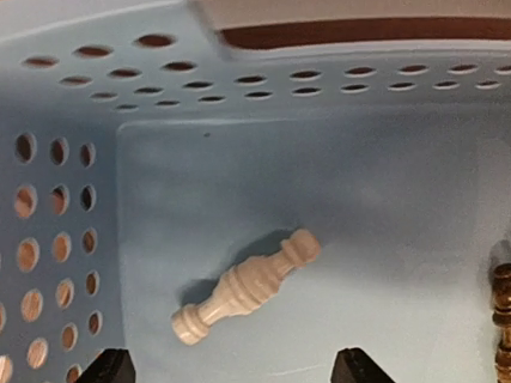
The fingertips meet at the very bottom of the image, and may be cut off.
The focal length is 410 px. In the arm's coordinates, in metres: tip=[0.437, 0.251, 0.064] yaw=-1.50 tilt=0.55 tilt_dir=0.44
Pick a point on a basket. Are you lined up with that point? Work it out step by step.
Basket: at (117, 153)
Going straight down, the gripper lands at: (261, 319)
Offset right in the picture: about -0.054 m
Offset up in the picture: about 0.062 m
Picture right, in the arm's axes = (cos(yaw), sin(yaw)) = (cos(-1.50), sin(-1.50)) = (0.071, -0.997)
Picture up, in the arm's axes = (-sin(yaw), cos(yaw)) = (0.997, 0.071)
Move = offset right * picture right + offset up * picture up = -0.054 * (0.071, -0.997) + 0.062 * (0.997, 0.071) = (0.058, 0.058) m
Goal = tip + move = (0.437, 0.251) + (0.058, 0.058) = (0.495, 0.309) m
Distance to move = sqrt(0.058^2 + 0.058^2) = 0.082 m
Lined up (within 0.02 m)? 0.082 >= 0.02, so no
